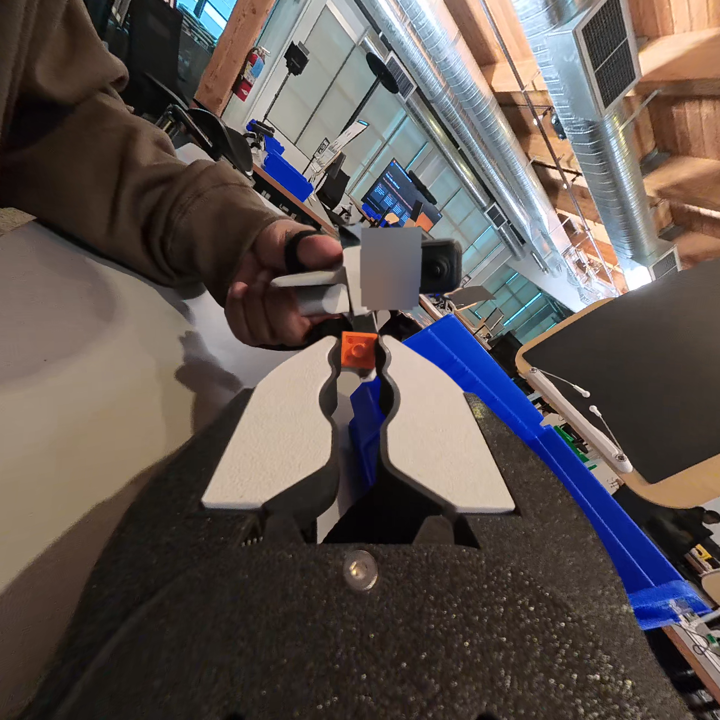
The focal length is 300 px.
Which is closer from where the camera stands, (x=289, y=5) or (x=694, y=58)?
(x=694, y=58)

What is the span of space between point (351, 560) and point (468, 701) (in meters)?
0.022

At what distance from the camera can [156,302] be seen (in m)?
0.254

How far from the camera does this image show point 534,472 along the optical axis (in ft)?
0.235

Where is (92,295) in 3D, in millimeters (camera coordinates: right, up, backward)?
(-191, 46, -215)

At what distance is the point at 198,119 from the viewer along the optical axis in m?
0.516

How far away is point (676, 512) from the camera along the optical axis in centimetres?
247.8

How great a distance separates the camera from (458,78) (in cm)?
395.6

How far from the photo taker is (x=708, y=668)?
3.253ft

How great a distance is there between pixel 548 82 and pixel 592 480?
3.413m

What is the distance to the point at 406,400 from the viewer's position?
92 millimetres

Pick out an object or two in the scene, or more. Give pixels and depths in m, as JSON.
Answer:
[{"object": "orange toy brick", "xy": [358, 350], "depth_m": 0.136}]

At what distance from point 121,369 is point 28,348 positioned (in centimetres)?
4.1

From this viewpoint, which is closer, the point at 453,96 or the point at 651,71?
the point at 651,71

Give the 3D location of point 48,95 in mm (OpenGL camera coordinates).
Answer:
(-205, 174, -199)

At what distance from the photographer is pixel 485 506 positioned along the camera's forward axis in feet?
0.211

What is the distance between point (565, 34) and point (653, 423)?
9.385 feet

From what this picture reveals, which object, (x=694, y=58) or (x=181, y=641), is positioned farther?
(x=694, y=58)
